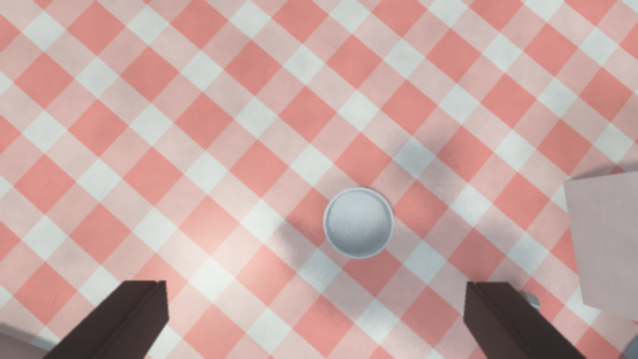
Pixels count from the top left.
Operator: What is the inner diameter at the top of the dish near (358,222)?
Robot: about 4.8 cm
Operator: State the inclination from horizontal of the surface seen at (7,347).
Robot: about 90°
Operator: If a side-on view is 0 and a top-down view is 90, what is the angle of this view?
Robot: about 84°
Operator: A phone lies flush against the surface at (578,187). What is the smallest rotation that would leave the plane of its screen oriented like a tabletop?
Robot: about 90°
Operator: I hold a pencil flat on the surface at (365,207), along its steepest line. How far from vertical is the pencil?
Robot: about 90°
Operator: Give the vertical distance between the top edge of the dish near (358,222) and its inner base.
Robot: about 1.3 cm
